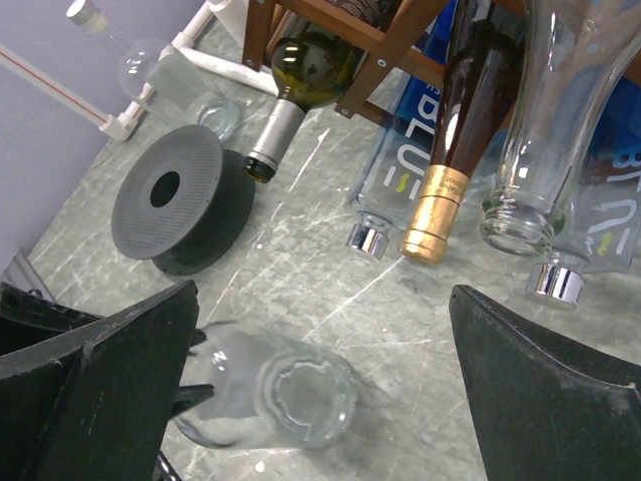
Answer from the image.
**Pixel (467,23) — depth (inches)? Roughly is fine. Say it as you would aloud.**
twelve inches

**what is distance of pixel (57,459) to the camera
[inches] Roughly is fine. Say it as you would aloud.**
three inches

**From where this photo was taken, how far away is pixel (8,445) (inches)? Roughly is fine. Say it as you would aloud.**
three inches

